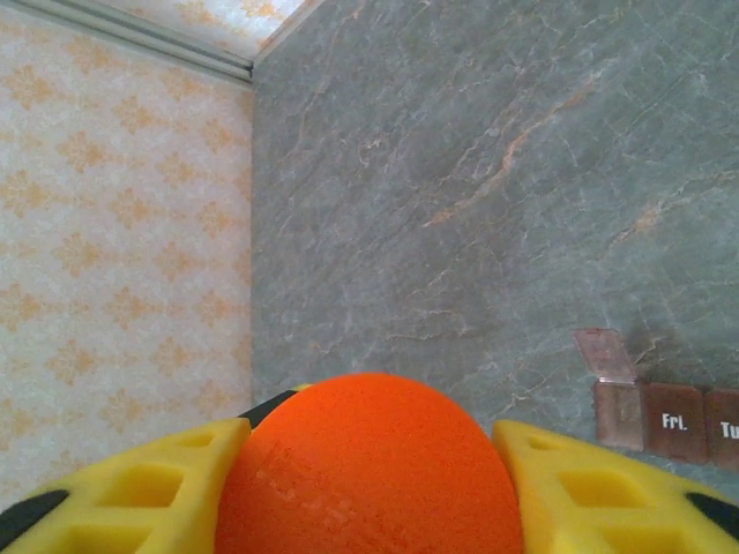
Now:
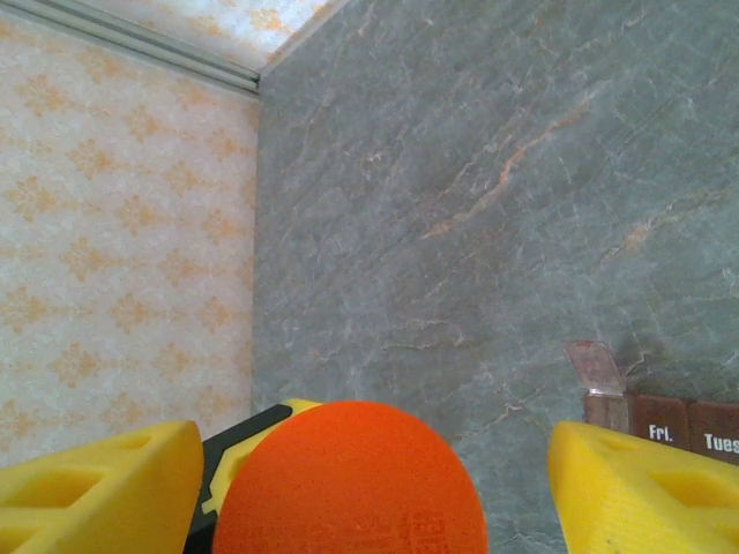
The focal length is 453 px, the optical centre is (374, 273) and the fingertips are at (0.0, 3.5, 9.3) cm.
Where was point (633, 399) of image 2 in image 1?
[645, 388]
